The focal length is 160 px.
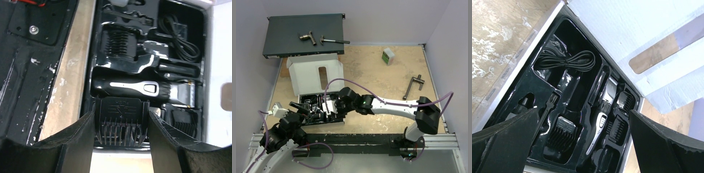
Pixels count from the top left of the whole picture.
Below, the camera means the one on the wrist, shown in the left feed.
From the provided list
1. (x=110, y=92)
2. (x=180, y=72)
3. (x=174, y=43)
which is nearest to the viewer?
(x=110, y=92)

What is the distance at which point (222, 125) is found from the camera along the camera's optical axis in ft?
0.76

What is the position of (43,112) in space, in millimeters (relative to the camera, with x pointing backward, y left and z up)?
(-251, 114, -41)

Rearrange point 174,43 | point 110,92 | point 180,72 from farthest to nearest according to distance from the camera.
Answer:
point 174,43 → point 180,72 → point 110,92

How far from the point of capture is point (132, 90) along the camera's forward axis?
237 mm

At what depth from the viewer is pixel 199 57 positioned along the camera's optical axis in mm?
272

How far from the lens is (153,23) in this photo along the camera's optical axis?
253 millimetres

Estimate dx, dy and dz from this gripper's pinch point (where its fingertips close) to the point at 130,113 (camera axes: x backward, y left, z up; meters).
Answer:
(-0.012, -0.009, 0.001)

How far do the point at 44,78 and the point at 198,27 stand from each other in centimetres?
28.8

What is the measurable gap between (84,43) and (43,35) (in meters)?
0.07

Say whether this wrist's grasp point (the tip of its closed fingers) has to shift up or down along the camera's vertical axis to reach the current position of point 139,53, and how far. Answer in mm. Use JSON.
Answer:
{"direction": "up", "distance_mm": 81}

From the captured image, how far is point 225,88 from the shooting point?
237 millimetres

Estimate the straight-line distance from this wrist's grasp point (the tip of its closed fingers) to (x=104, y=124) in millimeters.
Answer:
20

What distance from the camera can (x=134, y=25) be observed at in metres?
0.25

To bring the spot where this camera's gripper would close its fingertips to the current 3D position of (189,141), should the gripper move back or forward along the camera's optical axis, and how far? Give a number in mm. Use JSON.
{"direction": "back", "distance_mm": 73}

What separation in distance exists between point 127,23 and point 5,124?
0.778 ft

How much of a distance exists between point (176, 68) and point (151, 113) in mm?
155

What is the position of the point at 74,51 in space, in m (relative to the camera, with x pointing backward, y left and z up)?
(-0.274, 0.071, 0.060)

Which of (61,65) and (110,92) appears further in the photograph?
(61,65)

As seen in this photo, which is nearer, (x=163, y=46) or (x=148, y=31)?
(x=148, y=31)

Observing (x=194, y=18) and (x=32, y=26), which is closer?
(x=32, y=26)

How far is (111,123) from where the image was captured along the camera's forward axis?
156 millimetres

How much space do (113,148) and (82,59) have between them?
15.7cm

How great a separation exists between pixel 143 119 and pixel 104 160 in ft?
0.48

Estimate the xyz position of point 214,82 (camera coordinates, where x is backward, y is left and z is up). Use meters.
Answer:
(-0.250, -0.162, 0.007)

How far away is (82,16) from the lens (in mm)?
284

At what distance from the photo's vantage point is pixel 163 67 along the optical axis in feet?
0.83
